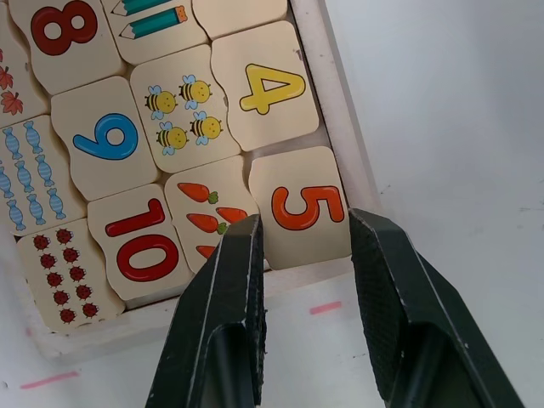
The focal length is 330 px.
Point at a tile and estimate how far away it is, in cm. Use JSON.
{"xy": [295, 186], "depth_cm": 10.0}
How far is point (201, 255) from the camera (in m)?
0.11
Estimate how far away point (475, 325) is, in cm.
5.9
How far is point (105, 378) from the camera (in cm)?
12.4
